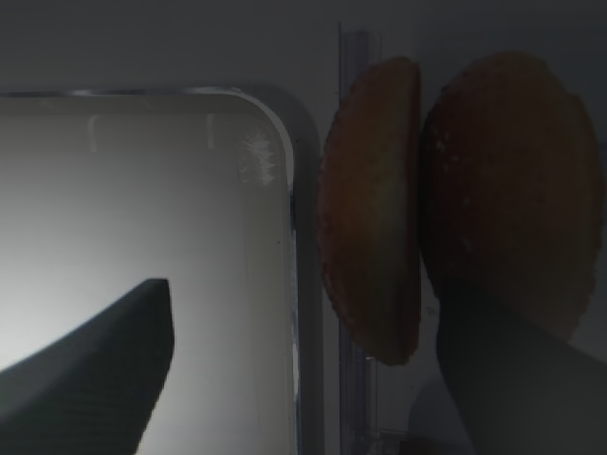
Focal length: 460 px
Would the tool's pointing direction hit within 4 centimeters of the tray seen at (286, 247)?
yes
